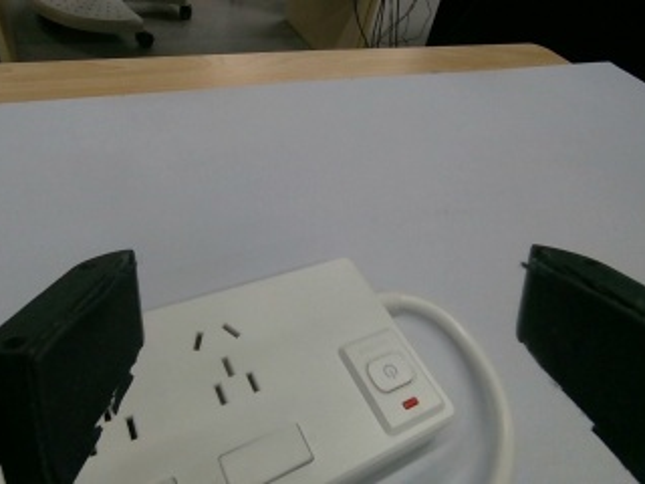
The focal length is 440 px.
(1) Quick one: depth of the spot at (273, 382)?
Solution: approx. 16.3 centimeters
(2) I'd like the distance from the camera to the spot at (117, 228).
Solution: approx. 22.7 centimeters
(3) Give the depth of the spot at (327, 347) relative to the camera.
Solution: approx. 18.0 centimeters
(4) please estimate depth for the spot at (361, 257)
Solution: approx. 25.6 centimeters
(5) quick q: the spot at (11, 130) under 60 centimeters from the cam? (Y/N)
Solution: Y
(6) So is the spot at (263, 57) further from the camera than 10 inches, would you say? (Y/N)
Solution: Y
